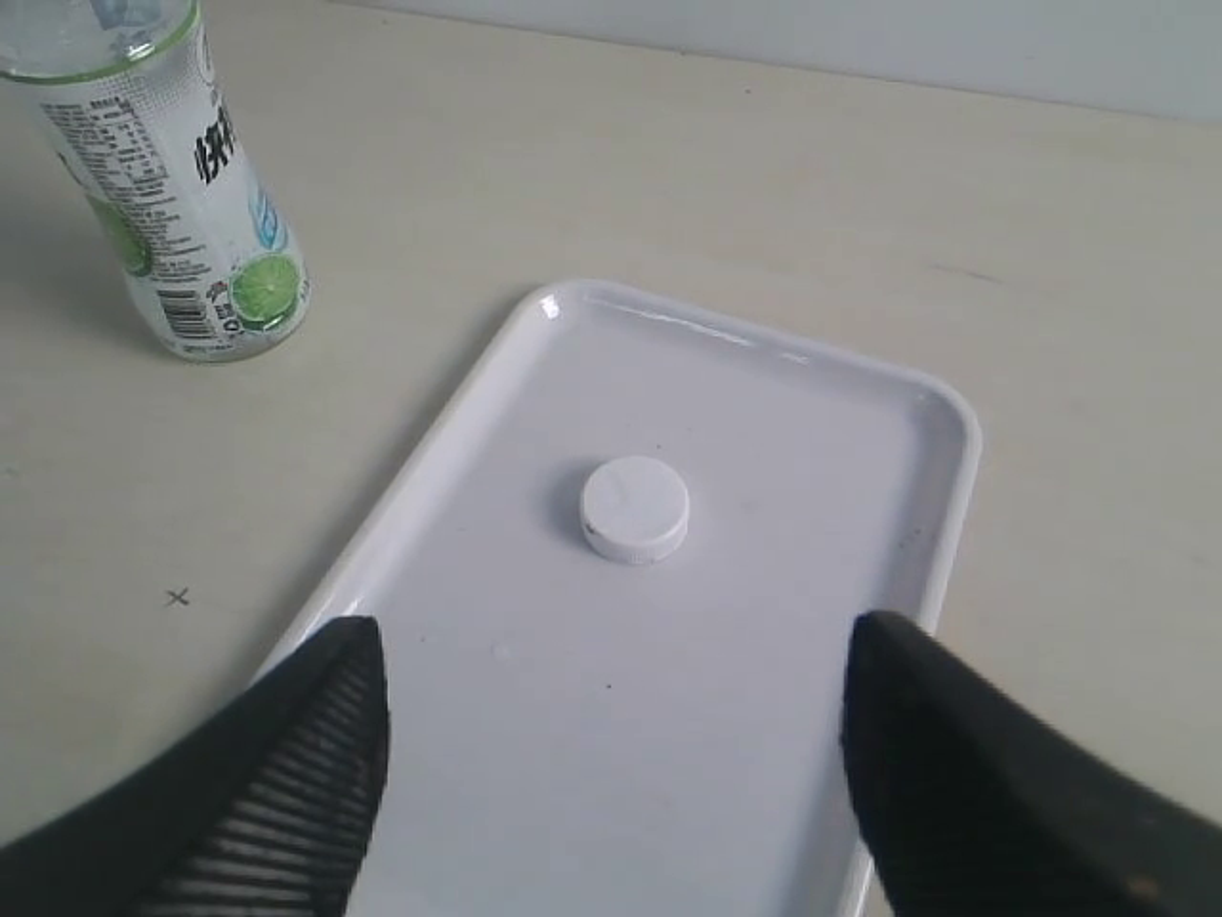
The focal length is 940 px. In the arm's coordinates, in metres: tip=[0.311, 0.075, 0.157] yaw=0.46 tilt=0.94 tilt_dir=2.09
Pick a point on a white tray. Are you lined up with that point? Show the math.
White tray: pixel (617, 749)
Going straight down, the gripper lands at: (644, 890)
Offset right in the picture ≈ -0.008 m
Offset up in the picture ≈ 0.040 m
Picture right, in the arm's axes = (cos(yaw), sin(yaw)) = (cos(0.46), sin(0.46)) = (0.896, 0.444)
Picture up, in the arm's axes = (-sin(yaw), cos(yaw)) = (-0.444, 0.896)
Move = offset right × picture right + offset up × picture up = -0.008 × (0.896, 0.444) + 0.040 × (-0.444, 0.896) = (-0.025, 0.032) m
Goal = tip + move = (0.311, 0.075) + (-0.025, 0.032) = (0.286, 0.107) m
Distance to move = √((-0.025)² + 0.032²) = 0.041 m
Lined up (within 0.02 m)? 0.041 ≥ 0.02, so no
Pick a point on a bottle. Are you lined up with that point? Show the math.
Bottle: pixel (117, 77)
Going straight down, the gripper lands at: (644, 890)
Offset right in the picture ≈ -0.164 m
Offset up in the picture ≈ 0.221 m
Picture right, in the arm's axes = (cos(yaw), sin(yaw)) = (cos(0.46), sin(0.46)) = (0.896, 0.444)
Picture up, in the arm's axes = (-sin(yaw), cos(yaw)) = (-0.444, 0.896)
Move = offset right × picture right + offset up × picture up = -0.164 × (0.896, 0.444) + 0.221 × (-0.444, 0.896) = (-0.245, 0.125) m
Goal = tip + move = (0.311, 0.075) + (-0.245, 0.125) = (0.066, 0.200) m
Distance to move = √((-0.245)² + 0.125²) = 0.275 m
Lined up (within 0.02 m)? 0.275 ≥ 0.02, so no
